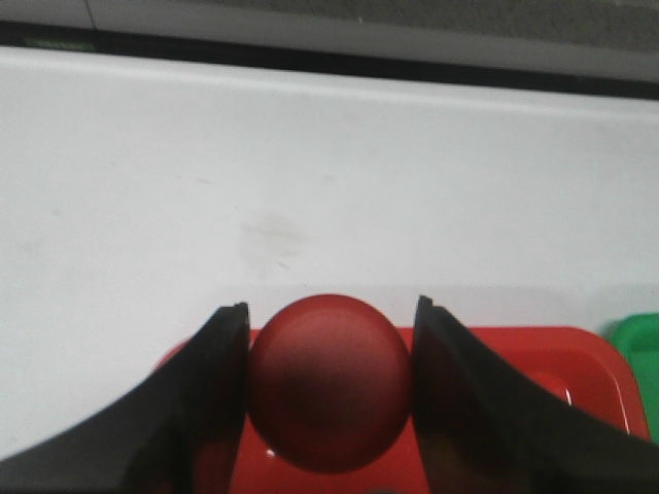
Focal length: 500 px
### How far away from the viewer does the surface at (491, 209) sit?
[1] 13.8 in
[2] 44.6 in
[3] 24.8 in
1

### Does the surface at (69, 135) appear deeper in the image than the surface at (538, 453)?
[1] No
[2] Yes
2

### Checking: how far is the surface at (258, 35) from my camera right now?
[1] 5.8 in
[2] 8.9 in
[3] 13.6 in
3

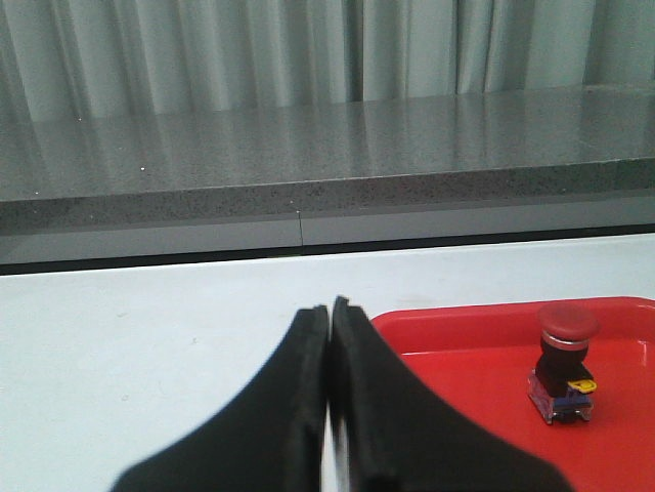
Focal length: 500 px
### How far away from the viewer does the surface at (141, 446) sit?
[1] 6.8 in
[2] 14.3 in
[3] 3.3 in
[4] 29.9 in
2

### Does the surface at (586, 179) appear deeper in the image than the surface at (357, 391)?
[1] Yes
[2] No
1

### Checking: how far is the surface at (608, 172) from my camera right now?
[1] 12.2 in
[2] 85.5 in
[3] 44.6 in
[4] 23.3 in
4

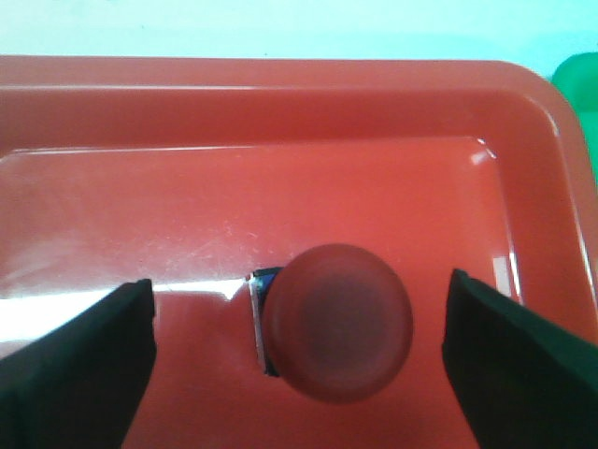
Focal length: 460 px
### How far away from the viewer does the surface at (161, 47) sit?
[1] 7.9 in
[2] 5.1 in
1

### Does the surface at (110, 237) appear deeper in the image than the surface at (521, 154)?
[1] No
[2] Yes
1

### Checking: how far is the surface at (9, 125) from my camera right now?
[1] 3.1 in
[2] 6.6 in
2

